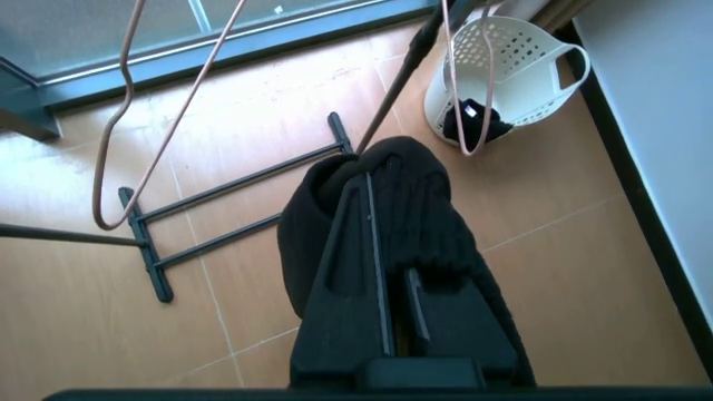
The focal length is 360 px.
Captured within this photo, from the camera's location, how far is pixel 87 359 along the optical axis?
3.560ft

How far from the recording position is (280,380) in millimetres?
1165

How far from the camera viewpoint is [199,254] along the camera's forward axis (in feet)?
3.871

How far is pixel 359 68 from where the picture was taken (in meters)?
1.381

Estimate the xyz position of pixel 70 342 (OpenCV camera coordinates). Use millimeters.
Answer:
(-856, 428, 1084)

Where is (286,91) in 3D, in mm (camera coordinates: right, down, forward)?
(-244, -392, 1311)

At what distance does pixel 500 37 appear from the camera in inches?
48.20

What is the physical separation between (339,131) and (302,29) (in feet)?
1.299

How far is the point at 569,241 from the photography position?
1.416 metres

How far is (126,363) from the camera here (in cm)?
110.1

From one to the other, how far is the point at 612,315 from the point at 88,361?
1820mm

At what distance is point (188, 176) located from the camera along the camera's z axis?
120.7 cm

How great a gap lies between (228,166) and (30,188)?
0.598m

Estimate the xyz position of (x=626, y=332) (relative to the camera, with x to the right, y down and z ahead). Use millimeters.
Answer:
(1046, 508, 1390)

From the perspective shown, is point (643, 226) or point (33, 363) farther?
point (643, 226)

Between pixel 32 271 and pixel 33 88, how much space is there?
21.90 inches

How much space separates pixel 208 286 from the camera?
3.839ft

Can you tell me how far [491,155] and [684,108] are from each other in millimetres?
618

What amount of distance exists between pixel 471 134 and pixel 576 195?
2.174 ft
